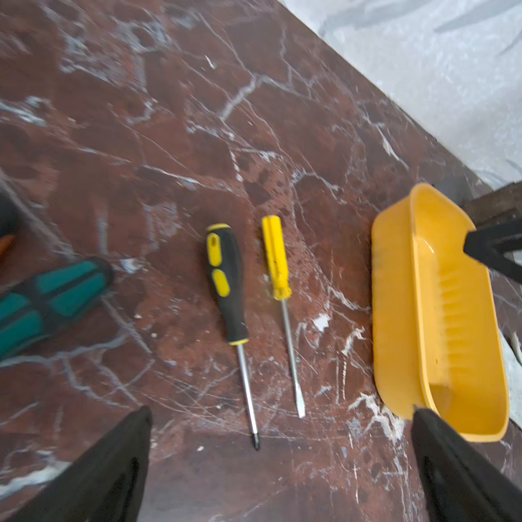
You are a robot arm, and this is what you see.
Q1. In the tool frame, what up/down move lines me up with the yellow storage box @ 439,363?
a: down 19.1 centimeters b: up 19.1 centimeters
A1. a

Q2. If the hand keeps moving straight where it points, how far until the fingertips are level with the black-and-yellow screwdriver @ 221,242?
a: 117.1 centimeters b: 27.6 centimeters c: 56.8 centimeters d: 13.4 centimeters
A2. d

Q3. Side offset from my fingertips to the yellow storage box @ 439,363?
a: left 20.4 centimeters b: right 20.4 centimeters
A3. b

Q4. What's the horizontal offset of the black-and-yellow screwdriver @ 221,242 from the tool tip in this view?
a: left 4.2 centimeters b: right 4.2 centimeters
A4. a

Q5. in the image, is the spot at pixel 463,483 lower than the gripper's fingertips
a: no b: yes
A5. b

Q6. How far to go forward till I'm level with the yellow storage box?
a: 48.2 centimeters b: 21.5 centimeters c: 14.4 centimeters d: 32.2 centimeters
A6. b

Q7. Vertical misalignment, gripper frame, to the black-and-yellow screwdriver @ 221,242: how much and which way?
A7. up 0.2 centimeters

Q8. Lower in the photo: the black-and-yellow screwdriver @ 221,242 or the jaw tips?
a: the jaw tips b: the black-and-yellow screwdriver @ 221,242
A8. a

